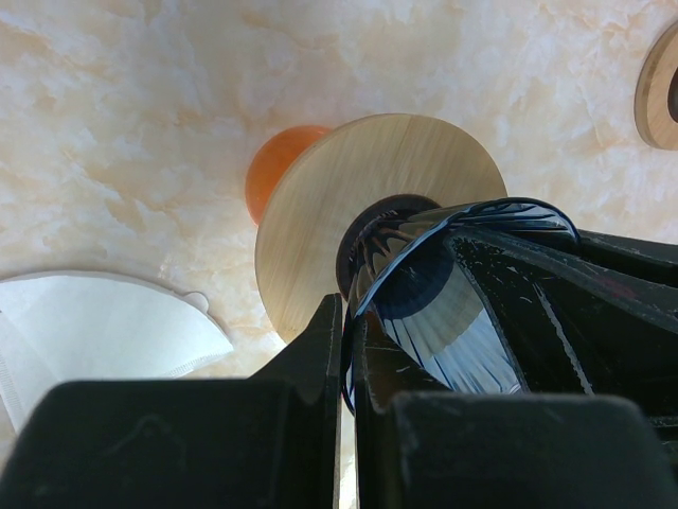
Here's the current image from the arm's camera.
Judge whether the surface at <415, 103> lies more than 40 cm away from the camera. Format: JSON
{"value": false}

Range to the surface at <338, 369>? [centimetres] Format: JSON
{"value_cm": 8.5}

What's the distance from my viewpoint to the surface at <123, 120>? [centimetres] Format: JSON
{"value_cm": 24.6}

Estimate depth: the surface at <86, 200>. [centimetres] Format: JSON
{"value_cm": 25.5}

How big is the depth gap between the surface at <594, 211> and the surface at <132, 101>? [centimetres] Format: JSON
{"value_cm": 16.9}

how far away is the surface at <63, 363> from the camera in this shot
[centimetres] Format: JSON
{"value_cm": 28.4}

